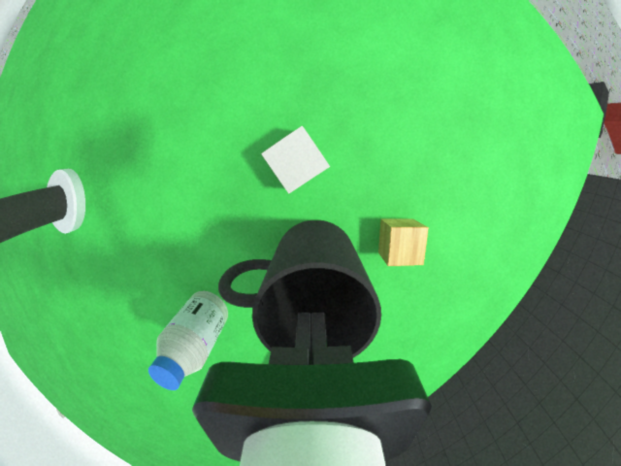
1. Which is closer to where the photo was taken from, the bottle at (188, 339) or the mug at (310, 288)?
The bottle is closest.
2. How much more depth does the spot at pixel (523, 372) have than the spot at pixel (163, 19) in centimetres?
13.3 cm farther.
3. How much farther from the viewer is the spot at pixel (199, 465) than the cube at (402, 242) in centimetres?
About 21.2 cm.
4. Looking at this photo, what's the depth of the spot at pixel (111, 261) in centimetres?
It's about 25.5 cm away.
